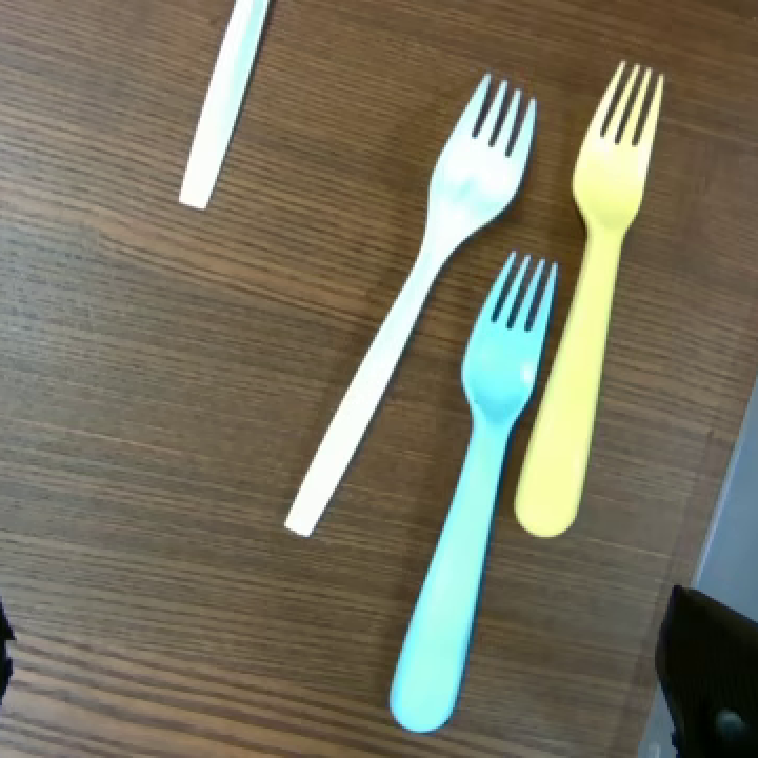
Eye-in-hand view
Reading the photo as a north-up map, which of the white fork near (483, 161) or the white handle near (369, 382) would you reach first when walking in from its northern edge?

the white fork

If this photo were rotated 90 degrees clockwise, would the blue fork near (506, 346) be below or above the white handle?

below

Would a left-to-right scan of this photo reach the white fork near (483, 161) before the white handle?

no

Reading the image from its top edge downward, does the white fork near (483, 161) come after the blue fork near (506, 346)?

no

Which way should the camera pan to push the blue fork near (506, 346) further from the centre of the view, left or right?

left

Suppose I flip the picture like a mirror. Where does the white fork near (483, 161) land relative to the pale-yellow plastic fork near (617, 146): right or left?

right

